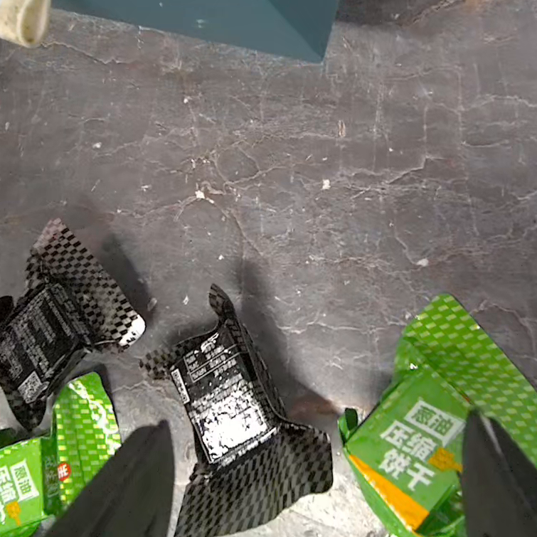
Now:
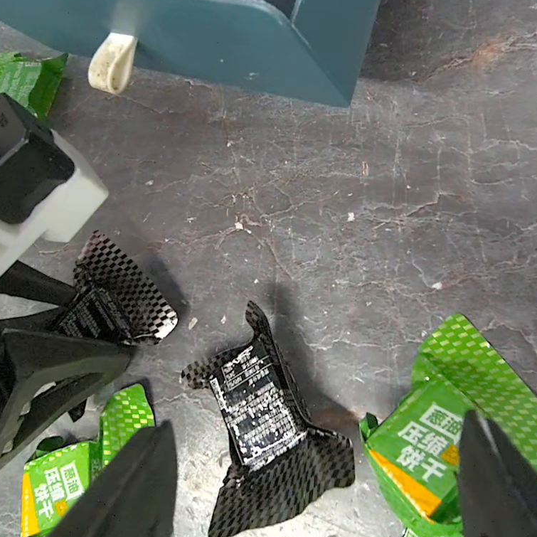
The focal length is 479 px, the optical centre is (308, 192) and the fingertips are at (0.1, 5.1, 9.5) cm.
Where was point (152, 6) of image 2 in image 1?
out of view
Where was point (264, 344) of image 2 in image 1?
[230, 331]
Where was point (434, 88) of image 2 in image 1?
[420, 34]
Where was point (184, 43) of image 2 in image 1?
out of view
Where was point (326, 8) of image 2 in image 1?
out of view
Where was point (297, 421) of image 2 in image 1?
[268, 416]
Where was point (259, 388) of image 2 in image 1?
[226, 381]
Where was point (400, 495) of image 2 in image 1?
[384, 505]
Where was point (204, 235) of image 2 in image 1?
[161, 205]
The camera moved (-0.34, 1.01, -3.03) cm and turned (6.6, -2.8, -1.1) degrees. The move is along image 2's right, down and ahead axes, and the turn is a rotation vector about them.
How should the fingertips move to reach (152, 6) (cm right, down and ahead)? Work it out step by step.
Same point in image 1: out of view, so can't triangulate
Estimated depth: about 15.7 cm
Right of the camera: about -5.1 cm
Down from the camera: about -5.7 cm
Offset = (right, down, depth) - fingertips = (-5.1, -5.7, 15.7) - (0.1, 5.1, 9.5) = (-5.2, -10.8, 6.2) cm
If I closed now, would that point be between the fingertips? no
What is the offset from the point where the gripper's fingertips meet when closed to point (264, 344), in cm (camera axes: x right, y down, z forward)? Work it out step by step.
Same point in image 1: (230, 331)
Lens distortion: small
With the camera's turn undone = (230, 331) rotated by (-6.6, 2.8, 1.1) degrees = (248, 391)
Parallax in y = 391 - 344 = 47 px
Pixels from centre = 391 - 192 = 199 px
Depth = (focal length * move down - pixels from centre * move ahead) / parallax = (479 * 1.01 - 199 * (-3.03)) / 47 = (483.79 - (-602.97)) / 47 = 1086.76 / 47 = 23.1 cm
Right of the camera: about -2.2 cm
Down from the camera: about 6.9 cm
Offset = (right, down, depth) - fingertips = (-2.2, 6.9, 23.1) - (0.1, 5.1, 9.5) = (-2.3, 1.8, 13.6) cm
If I closed now, would that point be between the fingertips? no
